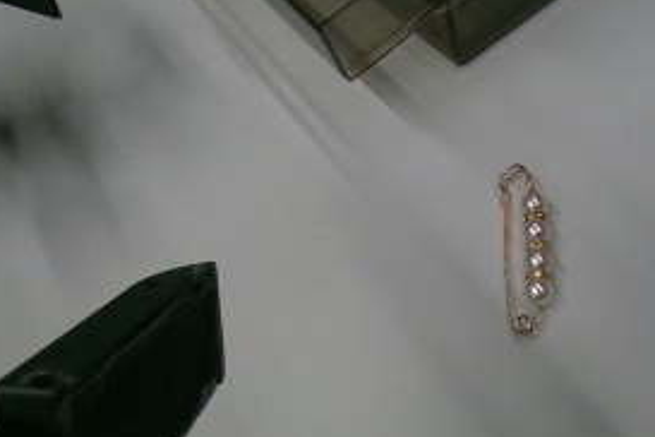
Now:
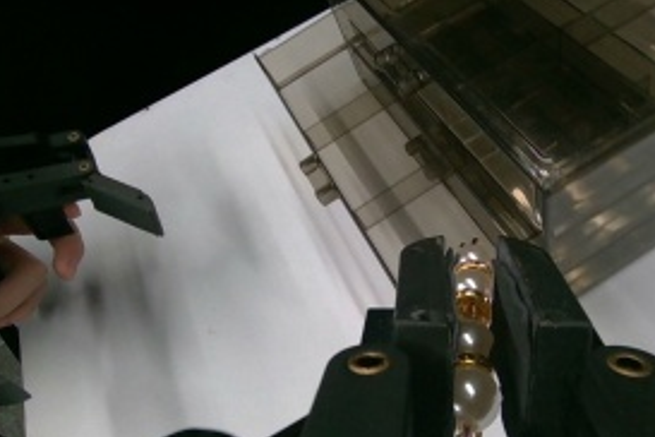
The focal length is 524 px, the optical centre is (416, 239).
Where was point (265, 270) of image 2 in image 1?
[182, 81]
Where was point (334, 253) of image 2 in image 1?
[251, 55]
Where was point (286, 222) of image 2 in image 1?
[200, 38]
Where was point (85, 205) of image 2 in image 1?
out of view
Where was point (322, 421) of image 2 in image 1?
on the gripper
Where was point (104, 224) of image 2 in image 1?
[8, 72]
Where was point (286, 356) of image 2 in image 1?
[209, 147]
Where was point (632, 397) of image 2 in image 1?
on the gripper
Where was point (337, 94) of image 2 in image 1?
out of view
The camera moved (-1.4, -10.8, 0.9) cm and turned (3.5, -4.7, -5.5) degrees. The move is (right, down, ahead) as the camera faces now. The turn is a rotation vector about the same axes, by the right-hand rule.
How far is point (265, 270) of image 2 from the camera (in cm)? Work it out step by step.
Match in image 1: (182, 81)
Lens distortion: small
Without the rotation = (182, 81) rotated by (-3.5, 4.7, 5.5) degrees = (249, 101)
Disparity in y = 101 − 270 = -169 px
Pixels from centre = 101 − 239 = -138 px
Depth = (focal length × move down − pixels from centre × move ahead) ÷ disparity = (524 × (-10.8) − (-138) × 0.9) ÷ (-169) = (-5659.2 − (-124.2)) ÷ (-169) = -5535 ÷ (-169) = 32.8 cm
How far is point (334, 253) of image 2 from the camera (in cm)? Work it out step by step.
Match in image 1: (251, 55)
Lens distortion: small
Without the rotation = (251, 55) rotated by (-3.5, 4.7, 5.5) degrees = (316, 81)
Disparity in y = 81 − 253 = -172 px
Pixels from centre = 81 − 239 = -158 px
Depth = (focal length × move down − pixels from centre × move ahead) ÷ disparity = (524 × (-10.8) − (-158) × 0.9) ÷ (-172) = (-5659.2 − (-142.2)) ÷ (-172) = -5517 ÷ (-172) = 32.1 cm
